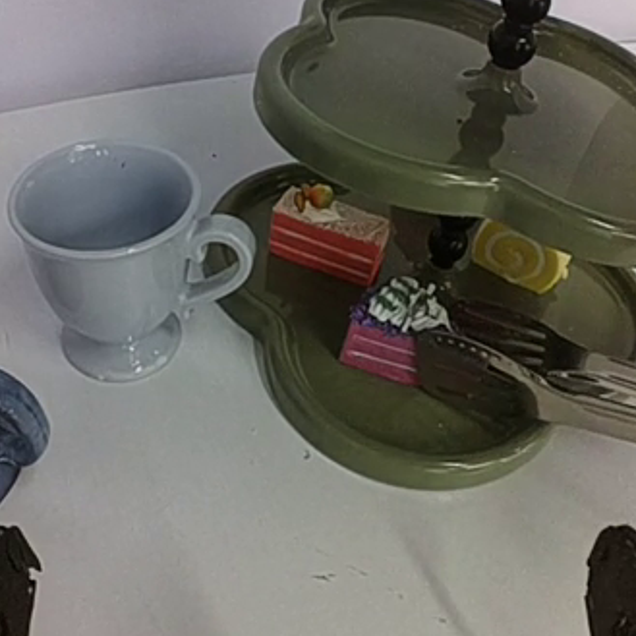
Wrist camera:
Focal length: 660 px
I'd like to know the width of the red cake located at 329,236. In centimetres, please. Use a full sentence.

Width-wise, the red cake located at 329,236 comes in at 4.0 cm.

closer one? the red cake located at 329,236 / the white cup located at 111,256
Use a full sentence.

Depth-wise, of the red cake located at 329,236 and the white cup located at 111,256, the nearer is the white cup.

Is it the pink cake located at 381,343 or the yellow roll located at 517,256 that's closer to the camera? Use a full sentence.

Of the pink cake located at 381,343 and the yellow roll located at 517,256, the shallower in depth is the pink cake.

